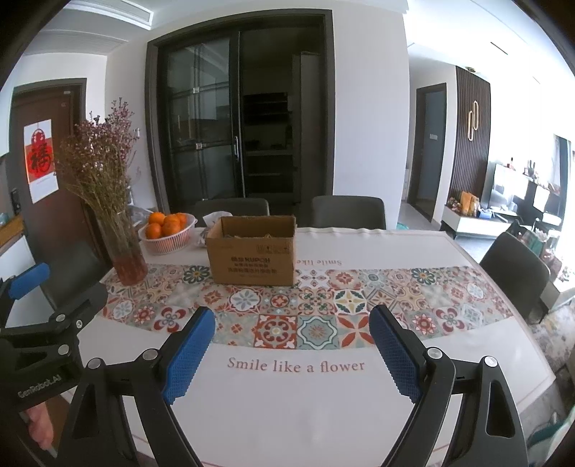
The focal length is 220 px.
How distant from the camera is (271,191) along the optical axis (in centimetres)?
358.7

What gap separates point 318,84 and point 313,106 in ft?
0.681

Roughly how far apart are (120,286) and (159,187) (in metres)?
1.449

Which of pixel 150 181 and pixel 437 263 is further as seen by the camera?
pixel 150 181

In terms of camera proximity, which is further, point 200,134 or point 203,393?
point 200,134

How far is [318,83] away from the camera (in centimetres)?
145.4

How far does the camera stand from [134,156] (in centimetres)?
155.1

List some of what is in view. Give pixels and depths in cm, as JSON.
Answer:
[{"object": "brown cardboard box", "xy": [253, 250], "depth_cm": 56.0}, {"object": "white table", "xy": [288, 402], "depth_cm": 32.9}, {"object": "patterned tile runner", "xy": [316, 302], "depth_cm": 56.3}]

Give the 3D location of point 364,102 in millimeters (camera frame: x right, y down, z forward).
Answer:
(549, -1078, 1321)

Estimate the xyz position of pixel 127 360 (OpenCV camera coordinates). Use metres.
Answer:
(-0.386, 0.267, 0.364)

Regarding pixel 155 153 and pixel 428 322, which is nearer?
pixel 428 322

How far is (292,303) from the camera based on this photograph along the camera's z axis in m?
0.562

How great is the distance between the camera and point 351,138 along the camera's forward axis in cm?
147.8

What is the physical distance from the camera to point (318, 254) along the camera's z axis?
0.766 m

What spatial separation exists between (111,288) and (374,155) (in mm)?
1804

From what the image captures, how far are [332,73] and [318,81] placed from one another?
256 millimetres

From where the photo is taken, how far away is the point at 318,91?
4.902 feet

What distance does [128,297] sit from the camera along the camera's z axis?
21.61 inches
